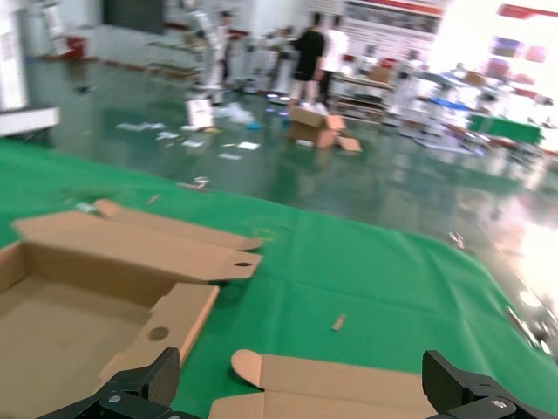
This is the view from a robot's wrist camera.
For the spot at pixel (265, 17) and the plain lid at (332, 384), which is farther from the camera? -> spot at pixel (265, 17)
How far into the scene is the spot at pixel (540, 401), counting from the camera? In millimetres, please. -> 396
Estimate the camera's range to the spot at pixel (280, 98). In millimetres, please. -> 5429
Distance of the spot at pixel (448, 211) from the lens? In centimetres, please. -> 305
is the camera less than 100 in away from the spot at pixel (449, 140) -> no
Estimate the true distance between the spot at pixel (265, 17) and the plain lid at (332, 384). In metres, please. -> 6.00
